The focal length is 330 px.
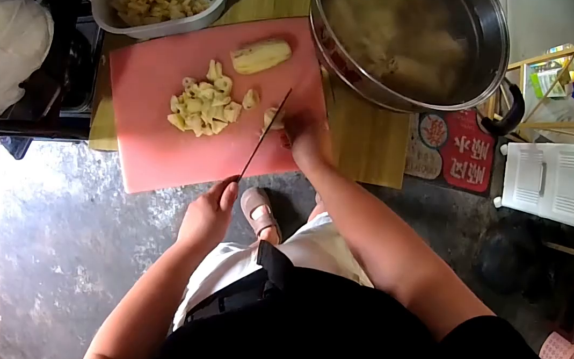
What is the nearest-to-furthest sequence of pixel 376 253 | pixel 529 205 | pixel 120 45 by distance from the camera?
pixel 376 253 < pixel 120 45 < pixel 529 205

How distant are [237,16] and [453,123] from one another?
1070 mm

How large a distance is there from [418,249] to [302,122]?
0.841ft

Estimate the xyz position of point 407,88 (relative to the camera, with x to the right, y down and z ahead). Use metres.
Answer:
(0.187, -0.143, 0.474)

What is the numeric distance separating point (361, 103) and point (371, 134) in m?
0.058

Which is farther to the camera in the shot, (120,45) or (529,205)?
(529,205)

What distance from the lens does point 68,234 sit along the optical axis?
117.5cm

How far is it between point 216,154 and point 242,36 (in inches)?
8.71

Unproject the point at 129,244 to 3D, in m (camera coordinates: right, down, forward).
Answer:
(-0.633, 0.255, 1.210)

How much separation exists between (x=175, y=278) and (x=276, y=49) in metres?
0.377

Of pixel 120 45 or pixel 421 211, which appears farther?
pixel 421 211

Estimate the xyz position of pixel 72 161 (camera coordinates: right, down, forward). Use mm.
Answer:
(-888, -104, 1175)

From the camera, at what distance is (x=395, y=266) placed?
351 mm

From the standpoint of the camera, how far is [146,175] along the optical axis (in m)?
0.535

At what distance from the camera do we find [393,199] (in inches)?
50.11

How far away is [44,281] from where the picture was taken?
3.803 ft

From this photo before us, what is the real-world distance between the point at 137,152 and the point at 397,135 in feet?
1.542

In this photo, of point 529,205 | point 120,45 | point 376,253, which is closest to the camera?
point 376,253

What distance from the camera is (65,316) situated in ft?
3.826

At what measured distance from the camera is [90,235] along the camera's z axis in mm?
1195

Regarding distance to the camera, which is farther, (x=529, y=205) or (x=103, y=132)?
(x=529, y=205)

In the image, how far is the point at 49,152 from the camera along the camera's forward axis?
3.766 feet

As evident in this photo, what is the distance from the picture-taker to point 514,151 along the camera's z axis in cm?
118.4
